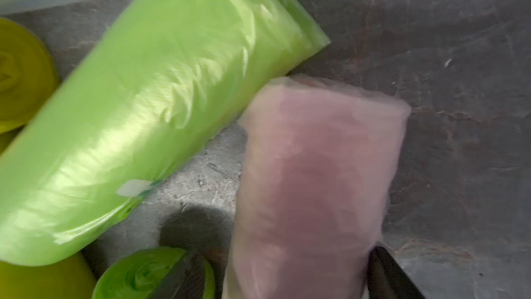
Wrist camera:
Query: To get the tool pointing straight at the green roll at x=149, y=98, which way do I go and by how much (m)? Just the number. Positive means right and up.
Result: [-0.044, 0.052]
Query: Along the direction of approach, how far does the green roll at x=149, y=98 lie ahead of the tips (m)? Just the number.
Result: 0.020
